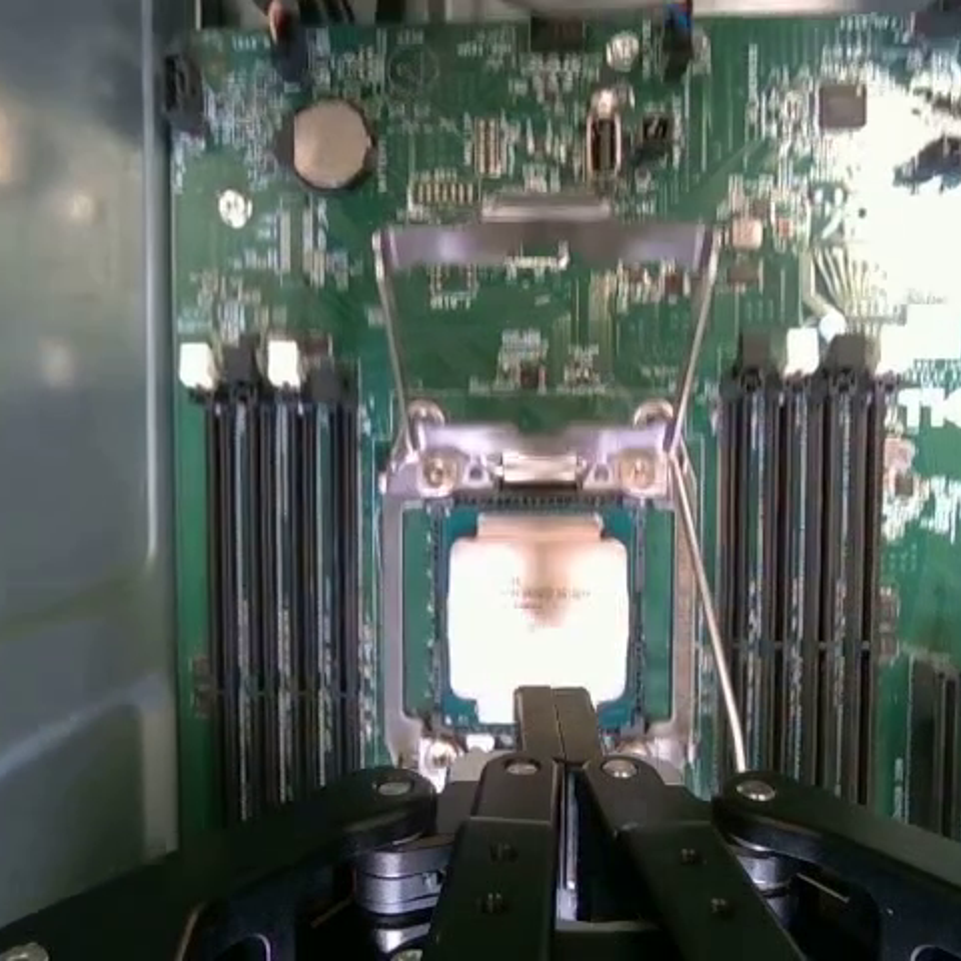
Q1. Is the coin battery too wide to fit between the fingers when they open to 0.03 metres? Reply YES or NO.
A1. NO

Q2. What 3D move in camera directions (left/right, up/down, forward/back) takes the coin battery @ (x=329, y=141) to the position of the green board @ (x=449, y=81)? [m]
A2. right 0.028 metres, up 0.016 metres and forward 0.003 metres

